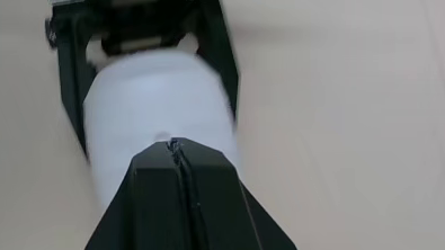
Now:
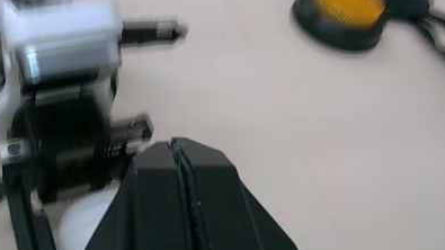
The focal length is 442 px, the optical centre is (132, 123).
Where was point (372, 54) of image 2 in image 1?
out of view
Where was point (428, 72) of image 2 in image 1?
out of view
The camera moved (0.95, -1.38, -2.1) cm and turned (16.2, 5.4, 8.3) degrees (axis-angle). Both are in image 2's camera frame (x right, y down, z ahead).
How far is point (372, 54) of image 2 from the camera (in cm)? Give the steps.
In image 1: out of view, so can't triangulate
Depth by eye ≈ 40.2 cm
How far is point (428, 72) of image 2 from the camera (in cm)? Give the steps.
In image 1: out of view, so can't triangulate
Depth by eye ≈ 40.0 cm
